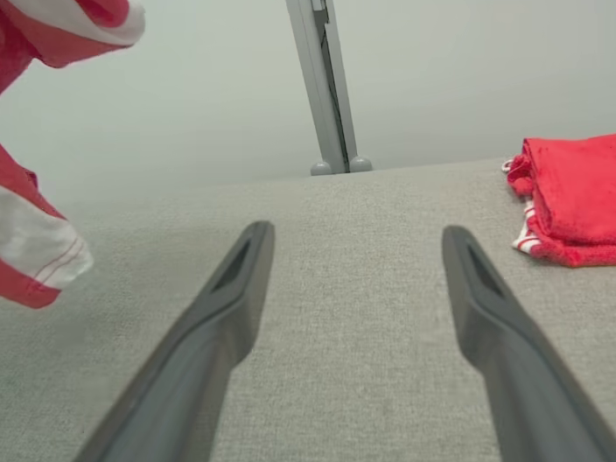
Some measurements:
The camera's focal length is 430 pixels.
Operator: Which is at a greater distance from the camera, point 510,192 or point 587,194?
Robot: point 510,192
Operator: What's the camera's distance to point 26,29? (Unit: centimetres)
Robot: 20.4 cm
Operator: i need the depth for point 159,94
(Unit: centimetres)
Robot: 73.9 cm
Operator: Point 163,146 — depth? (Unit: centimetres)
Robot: 79.7 cm
